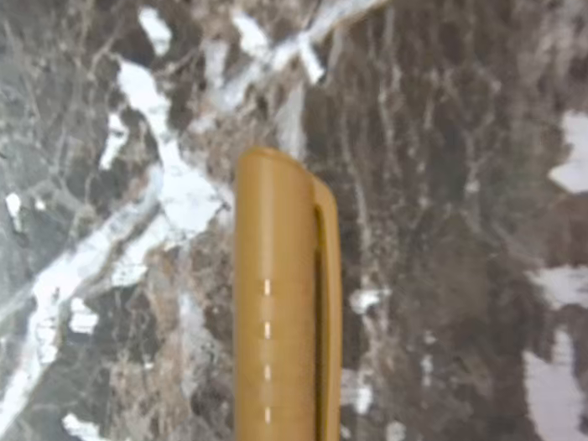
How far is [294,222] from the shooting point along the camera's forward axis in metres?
0.09

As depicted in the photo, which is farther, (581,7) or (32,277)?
(581,7)

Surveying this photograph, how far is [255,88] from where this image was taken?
4.31 inches

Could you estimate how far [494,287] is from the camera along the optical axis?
113 mm

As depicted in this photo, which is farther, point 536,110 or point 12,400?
point 536,110

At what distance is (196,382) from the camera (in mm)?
102

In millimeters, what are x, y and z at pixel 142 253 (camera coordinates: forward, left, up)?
(103, 28, -6)

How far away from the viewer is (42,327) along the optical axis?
9.9 cm

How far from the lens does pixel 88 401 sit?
99 mm

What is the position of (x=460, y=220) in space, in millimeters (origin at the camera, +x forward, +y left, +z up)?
(113, -32, -1)

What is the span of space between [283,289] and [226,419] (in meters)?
0.03

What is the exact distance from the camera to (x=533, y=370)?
0.11 meters

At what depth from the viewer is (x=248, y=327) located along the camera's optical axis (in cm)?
8.5

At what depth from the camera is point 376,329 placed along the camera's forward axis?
0.11m

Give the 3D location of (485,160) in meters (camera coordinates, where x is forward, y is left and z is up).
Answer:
(0.115, -0.037, 0.010)

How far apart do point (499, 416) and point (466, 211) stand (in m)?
0.04

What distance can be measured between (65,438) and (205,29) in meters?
0.07

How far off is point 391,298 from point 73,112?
0.07 metres

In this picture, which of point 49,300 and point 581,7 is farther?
point 581,7

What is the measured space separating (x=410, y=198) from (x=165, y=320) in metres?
0.05
